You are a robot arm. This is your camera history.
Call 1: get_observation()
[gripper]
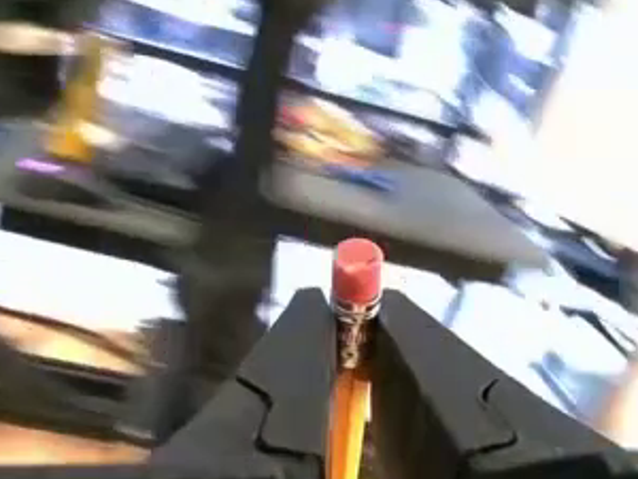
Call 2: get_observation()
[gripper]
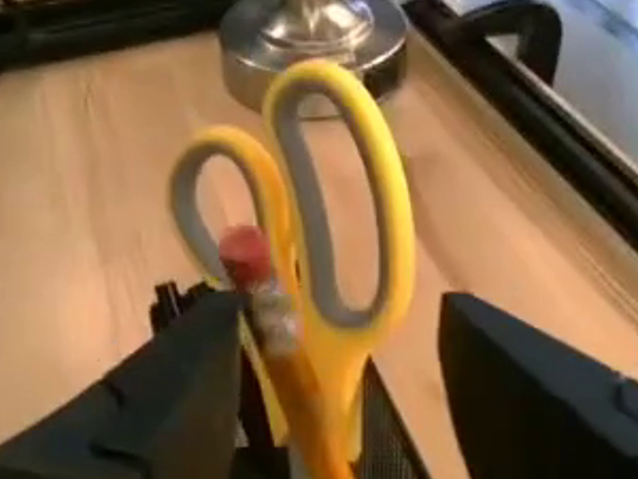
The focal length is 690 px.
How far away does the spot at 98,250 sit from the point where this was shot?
The z-distance from the camera to the spot at 98,250 is 13.8 inches.

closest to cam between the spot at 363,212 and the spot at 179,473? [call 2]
When the spot at 363,212 and the spot at 179,473 are compared by distance to the camera, the closer is the spot at 179,473.

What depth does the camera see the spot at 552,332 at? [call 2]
The z-distance from the camera to the spot at 552,332 is 12.3 inches.

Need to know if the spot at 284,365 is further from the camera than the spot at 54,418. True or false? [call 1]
False

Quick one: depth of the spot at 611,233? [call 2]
The camera is separated from the spot at 611,233 by 14.0 inches.

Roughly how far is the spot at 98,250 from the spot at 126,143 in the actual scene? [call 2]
In the real scene, the spot at 98,250 and the spot at 126,143 are separated by 3.5 inches, point to point.

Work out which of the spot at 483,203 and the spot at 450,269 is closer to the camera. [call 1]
Checking the spot at 483,203 against the spot at 450,269, the one with less depth is the spot at 450,269.

